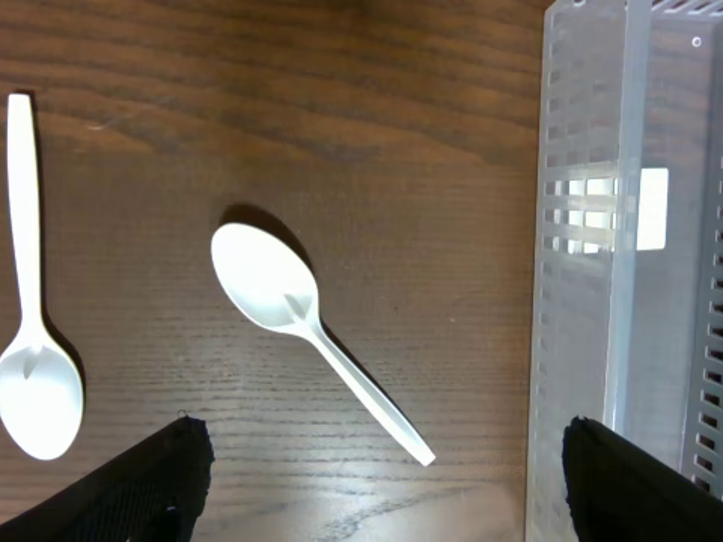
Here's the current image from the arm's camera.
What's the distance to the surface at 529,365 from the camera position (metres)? I'd estimate 0.274 m.
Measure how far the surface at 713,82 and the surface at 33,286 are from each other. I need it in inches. Around 14.4 in.
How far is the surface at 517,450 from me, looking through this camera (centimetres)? Around 28.0 cm.
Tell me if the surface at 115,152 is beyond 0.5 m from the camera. No
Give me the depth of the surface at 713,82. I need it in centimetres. 26.2 cm.
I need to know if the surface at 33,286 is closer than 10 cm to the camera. No
